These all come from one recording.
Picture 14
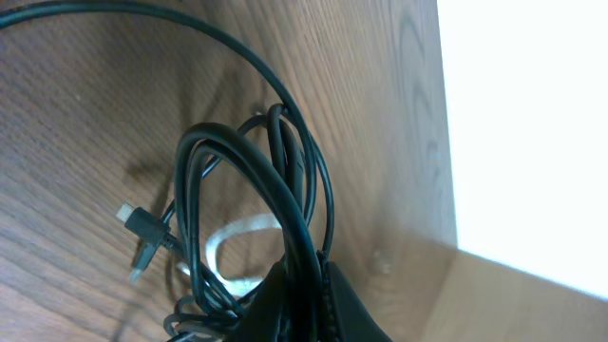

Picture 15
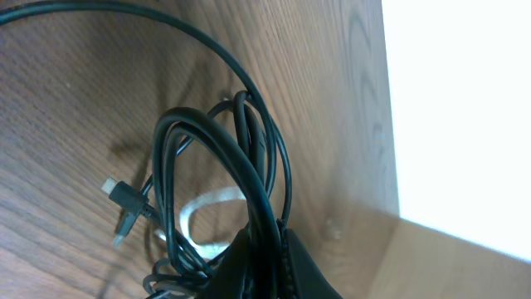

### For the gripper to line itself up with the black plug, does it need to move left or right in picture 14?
left

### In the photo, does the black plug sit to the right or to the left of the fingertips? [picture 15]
left

